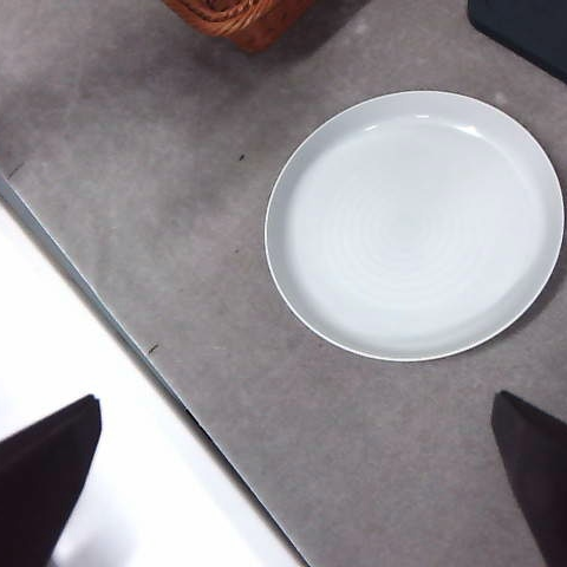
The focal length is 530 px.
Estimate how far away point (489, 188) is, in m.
0.344
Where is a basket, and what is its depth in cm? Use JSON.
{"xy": [254, 24], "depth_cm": 39.7}
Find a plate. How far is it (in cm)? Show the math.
Position in the image: (414, 215)
Endpoints: (266, 226), (562, 226)
Apparent size = 562 - 266 = 296 px
Actual size: about 18.4 cm
Depth = focal length * actual size / apparent size = 530 * 18.4 / 296 = 32.9 cm
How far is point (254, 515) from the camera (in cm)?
32.3
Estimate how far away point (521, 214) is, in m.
0.333
